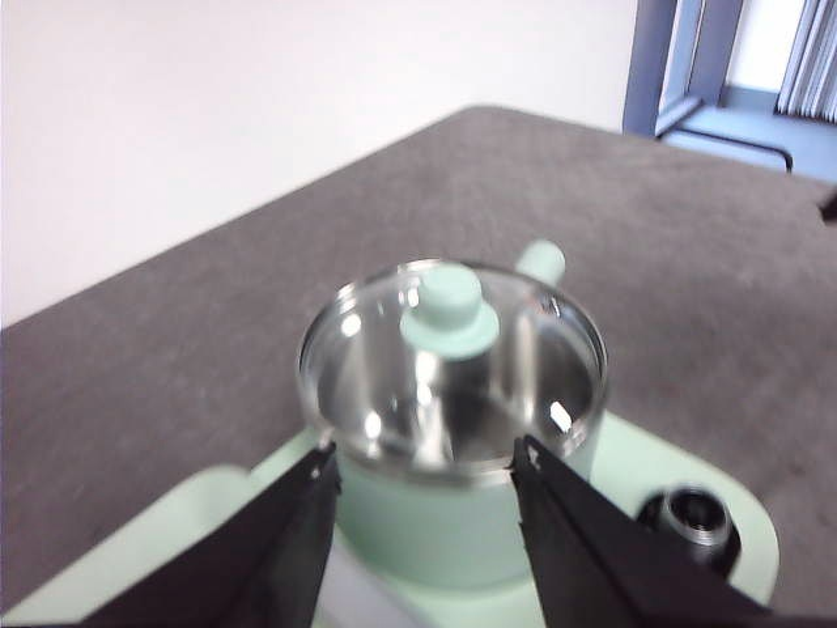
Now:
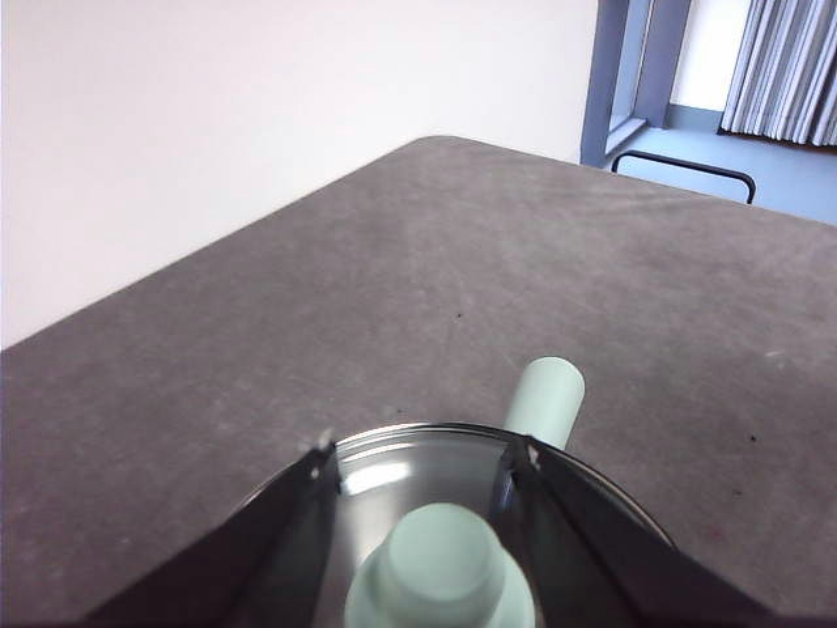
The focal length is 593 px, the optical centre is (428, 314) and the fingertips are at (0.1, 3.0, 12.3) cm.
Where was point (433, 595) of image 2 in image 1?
[447, 299]
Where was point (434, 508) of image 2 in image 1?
[450, 272]
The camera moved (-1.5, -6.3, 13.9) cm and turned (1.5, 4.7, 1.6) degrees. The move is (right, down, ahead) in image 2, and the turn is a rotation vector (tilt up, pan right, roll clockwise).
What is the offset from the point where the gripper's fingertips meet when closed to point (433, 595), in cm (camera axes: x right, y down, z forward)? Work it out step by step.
In image 1: (447, 299)
Lens distortion: small
Without the rotation = (447, 299) rotated by (-1.5, -4.7, -1.6) degrees = (398, 315)
Disparity in y = 315 − 595 = -280 px
Pixels from centre = 315 − 314 = 1 px
Depth = (focal length × move down − pixels from centre × move ahead) ÷ disparity = (593 × (-6.3) − 1 × 13.9) ÷ (-280) = (-3735.9 − 13.9) ÷ (-280) = -3749.8 ÷ (-280) = 13.4 cm
Right of the camera = (x − centre x) × depth ÷ focal length = (433 − 428) × 13.4 ÷ 593 = 0.1 cm
Down from the camera = (y − centre y) × depth ÷ focal length = (595 − 314) × 13.4 ÷ 593 = 6.3 cm
From the fingertips = (right, down, depth) − fingertips = (0.1, 6.3, 13.4) − (0.1, 3.0, 12.3) = (0.0, 3.3, 1.1) cm
Between the fingers? no
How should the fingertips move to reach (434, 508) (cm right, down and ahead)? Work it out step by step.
In image 1: (450, 272)
Lens distortion: small
Without the rotation = (450, 272) rotated by (-1.5, -4.7, -1.6) degrees = (400, 288)
Disparity in y = 288 − 508 = -220 px
Pixels from centre = 288 − 314 = -26 px
Depth = (focal length × move down − pixels from centre × move ahead) ÷ disparity = (593 × (-6.3) − (-26) × 13.9) ÷ (-220) = (-3735.9 − (-361.4)) ÷ (-220) = -3374.5 ÷ (-220) = 15.3 cm
Right of the camera = (x − centre x) × depth ÷ focal length = (434 − 428) × 15.3 ÷ 593 = 0.2 cm
Down from the camera = (y − centre y) × depth ÷ focal length = (508 − 314) × 15.3 ÷ 593 = 5.0 cm
From the fingertips = (right, down, depth) − fingertips = (0.2, 5.0, 15.3) − (0.1, 3.0, 12.3) = (0.1, 2.0, 3.0) cm
Between the fingers? no
